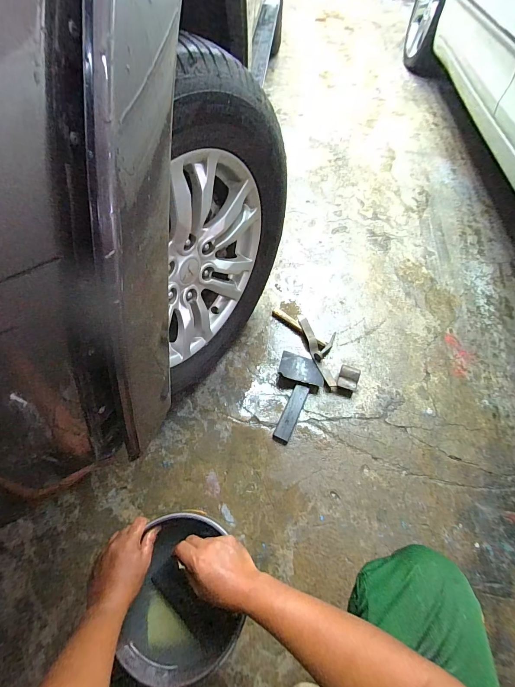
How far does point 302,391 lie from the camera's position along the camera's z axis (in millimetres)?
932

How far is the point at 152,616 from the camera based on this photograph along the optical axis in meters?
0.54

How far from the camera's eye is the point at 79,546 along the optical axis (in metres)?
0.75

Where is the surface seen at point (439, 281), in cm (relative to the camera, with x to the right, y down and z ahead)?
(70.6, -24.1, 121.8)

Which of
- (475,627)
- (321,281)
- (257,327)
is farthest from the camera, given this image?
(321,281)

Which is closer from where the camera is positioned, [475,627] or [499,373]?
[475,627]

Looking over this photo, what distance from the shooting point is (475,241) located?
1356mm

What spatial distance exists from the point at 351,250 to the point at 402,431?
75.9 cm

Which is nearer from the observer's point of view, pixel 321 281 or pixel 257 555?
pixel 257 555

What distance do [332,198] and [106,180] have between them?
4.853 ft

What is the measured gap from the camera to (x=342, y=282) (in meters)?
1.20

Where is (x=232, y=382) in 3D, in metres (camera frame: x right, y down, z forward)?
(-0.078, 0.121, 0.967)

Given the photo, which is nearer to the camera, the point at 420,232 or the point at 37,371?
the point at 37,371

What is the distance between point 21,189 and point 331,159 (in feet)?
5.96

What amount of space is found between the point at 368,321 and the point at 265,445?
1.819 feet

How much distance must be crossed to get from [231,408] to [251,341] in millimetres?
241

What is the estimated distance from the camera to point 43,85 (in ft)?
0.60

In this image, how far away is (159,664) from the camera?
0.49 m

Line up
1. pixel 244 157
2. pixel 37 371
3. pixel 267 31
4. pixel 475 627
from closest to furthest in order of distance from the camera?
1. pixel 37 371
2. pixel 475 627
3. pixel 244 157
4. pixel 267 31

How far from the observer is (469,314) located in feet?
3.73

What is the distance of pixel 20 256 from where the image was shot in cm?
19.8

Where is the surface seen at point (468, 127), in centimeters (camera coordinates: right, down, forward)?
(129.9, -133.4, 193.7)

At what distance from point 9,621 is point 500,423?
4.291 ft
